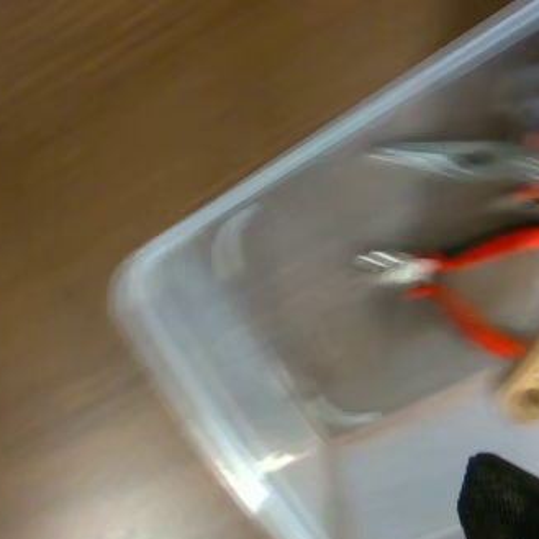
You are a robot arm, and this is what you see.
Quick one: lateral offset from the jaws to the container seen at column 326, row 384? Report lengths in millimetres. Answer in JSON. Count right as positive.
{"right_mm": 66}
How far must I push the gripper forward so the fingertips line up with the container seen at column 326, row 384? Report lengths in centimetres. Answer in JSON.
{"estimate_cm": 18.4}
